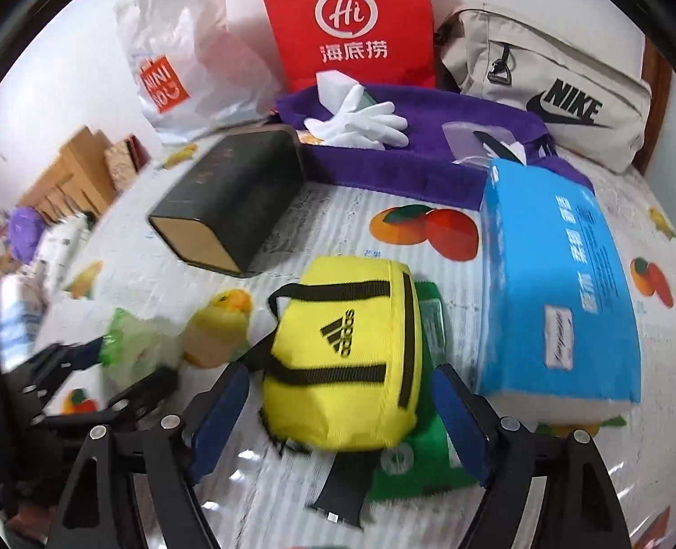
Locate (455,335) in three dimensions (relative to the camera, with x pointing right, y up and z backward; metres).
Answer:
(0.069, -0.035, -0.150)

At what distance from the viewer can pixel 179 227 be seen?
167mm

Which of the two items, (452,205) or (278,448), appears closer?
(278,448)

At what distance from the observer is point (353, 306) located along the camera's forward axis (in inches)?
5.28

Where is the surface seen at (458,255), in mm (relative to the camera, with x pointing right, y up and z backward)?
(85, 14, -183)

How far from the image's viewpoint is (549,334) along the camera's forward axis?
84 mm

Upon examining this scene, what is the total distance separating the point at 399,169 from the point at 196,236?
15.9cm

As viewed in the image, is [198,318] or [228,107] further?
[228,107]

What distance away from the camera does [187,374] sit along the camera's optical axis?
0.512 ft

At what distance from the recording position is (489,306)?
0.418 feet

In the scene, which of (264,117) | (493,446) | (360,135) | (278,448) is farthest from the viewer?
(264,117)

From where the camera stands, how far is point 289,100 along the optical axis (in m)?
0.318

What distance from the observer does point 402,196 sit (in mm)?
224

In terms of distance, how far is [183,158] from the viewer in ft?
1.187

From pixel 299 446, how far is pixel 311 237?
0.147 meters

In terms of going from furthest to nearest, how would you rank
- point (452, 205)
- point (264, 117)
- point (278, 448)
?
point (264, 117) > point (452, 205) > point (278, 448)

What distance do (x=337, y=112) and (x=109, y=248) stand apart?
338mm

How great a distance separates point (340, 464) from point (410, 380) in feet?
0.184

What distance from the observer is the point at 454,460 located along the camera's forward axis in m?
0.102

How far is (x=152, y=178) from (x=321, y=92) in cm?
29.1

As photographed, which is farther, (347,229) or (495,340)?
(347,229)

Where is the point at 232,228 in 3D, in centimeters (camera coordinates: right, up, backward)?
(-6.9, 3.1, -17.1)

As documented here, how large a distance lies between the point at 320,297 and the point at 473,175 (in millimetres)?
147
